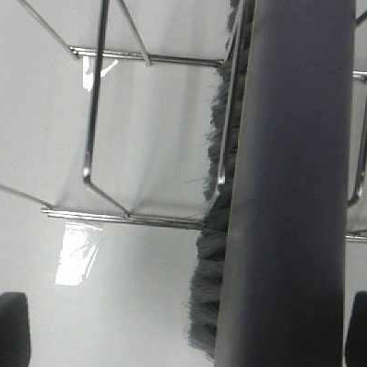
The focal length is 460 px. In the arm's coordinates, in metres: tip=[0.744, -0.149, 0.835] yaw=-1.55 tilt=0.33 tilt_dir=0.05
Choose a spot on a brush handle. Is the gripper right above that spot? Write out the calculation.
Brush handle: pixel (290, 231)
Spot straight below the gripper: (184, 260)
Gap right in the picture ≈ 0.025 m
Gap up in the picture ≈ 0.025 m
Picture right, in the arm's axes = (cos(yaw), sin(yaw)) = (cos(-1.55), sin(-1.55)) = (0.021, -1.000)
Picture up, in the arm's axes = (-sin(yaw), cos(yaw)) = (1.000, 0.021)
Move = gap right × picture right + gap up × picture up = 0.025 × (0.021, -1.000) + 0.025 × (1.000, 0.021) = (0.026, -0.024) m
New position = tip + move = (0.744, -0.149) + (0.026, -0.024) = (0.770, -0.173) m
Length of the move = √(0.026² + (-0.024)²) = 0.035 m
Lined up (within 0.02 m)? 0.035 ≥ 0.02, so no
